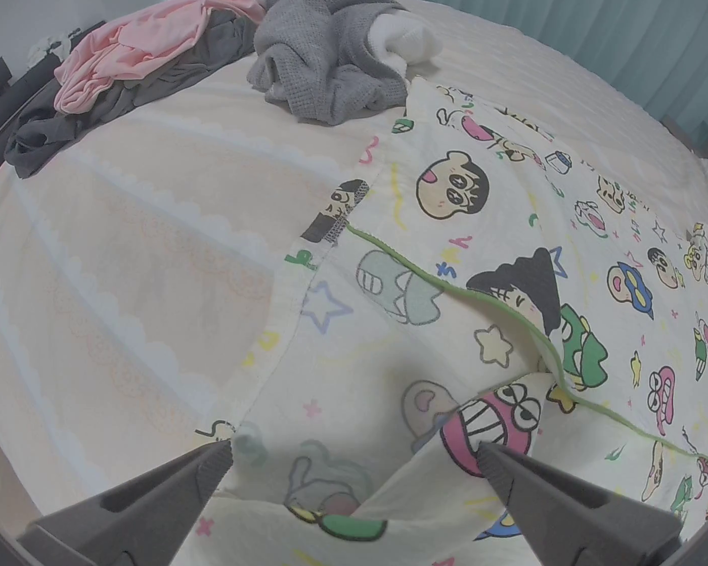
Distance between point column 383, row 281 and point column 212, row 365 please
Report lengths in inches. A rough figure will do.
roughly 4 inches

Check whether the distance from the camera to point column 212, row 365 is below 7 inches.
Yes.

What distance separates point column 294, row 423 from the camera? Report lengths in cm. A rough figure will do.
It's 10 centimeters away.

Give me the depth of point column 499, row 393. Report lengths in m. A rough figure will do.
Its depth is about 0.10 meters.

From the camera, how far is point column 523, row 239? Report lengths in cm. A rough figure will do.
I'd estimate 12 centimeters.

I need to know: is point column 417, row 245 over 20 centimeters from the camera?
No.

